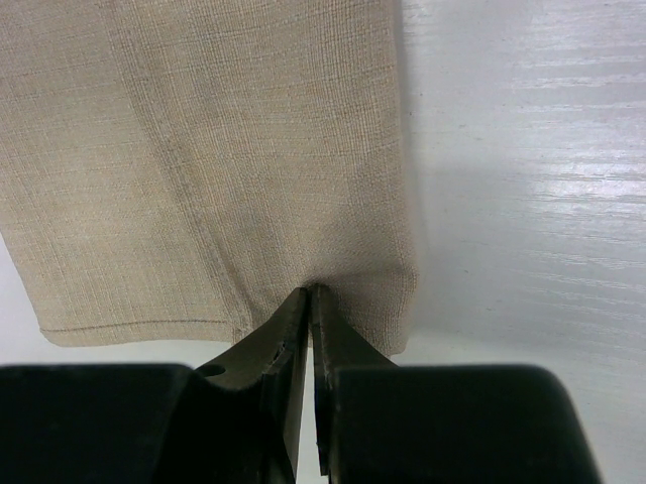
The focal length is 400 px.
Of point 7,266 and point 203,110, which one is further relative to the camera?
point 7,266

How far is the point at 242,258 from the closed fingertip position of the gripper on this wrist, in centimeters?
2.9

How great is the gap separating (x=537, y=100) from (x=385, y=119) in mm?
40

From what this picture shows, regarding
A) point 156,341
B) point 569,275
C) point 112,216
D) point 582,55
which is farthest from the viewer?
point 156,341

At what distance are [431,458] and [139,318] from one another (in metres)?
0.174

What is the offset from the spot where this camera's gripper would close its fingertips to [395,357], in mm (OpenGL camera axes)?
(33, -25, -6)

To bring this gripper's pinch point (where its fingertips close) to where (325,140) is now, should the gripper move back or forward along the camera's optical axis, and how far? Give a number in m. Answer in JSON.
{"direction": "back", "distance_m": 0.028}

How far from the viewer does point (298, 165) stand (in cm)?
12.7

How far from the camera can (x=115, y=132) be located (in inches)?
5.61

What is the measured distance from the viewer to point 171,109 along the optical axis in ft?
0.433

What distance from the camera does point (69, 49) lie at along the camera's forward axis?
0.436 ft

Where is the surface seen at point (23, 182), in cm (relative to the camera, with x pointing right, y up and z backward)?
(-12.3, 2.6, -16.1)

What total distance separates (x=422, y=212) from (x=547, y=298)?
1.93 inches

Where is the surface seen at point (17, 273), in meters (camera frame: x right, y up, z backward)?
(-0.155, -0.015, -0.199)

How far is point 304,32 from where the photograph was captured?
10.9 centimetres

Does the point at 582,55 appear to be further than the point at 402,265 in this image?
No

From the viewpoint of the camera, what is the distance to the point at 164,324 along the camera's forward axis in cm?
17.5

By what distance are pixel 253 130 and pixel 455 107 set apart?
0.062 m

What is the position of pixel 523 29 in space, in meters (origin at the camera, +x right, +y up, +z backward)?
(0.049, 0.053, -0.098)

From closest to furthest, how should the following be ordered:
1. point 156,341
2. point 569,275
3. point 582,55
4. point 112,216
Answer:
point 582,55
point 569,275
point 112,216
point 156,341

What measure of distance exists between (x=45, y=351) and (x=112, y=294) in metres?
0.086

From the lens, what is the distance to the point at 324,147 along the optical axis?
0.122 meters

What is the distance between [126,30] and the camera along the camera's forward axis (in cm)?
12.4

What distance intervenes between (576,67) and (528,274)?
6.0cm

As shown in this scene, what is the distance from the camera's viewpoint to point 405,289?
0.445ft

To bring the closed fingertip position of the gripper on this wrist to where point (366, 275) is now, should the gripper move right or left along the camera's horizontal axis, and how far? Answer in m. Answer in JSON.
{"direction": "right", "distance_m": 0.020}
